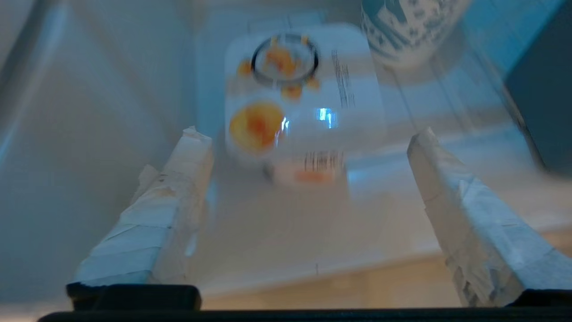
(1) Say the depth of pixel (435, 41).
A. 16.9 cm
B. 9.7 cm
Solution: A
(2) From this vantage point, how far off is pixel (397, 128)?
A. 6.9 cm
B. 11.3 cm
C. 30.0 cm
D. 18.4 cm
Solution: D
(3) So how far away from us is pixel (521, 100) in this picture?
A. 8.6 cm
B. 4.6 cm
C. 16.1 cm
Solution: C
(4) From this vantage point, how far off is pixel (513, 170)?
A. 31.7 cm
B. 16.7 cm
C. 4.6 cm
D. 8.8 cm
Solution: B
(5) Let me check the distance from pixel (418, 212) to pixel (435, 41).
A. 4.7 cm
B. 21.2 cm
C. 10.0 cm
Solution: C
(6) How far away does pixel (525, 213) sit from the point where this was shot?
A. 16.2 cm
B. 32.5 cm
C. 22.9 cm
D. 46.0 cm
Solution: A
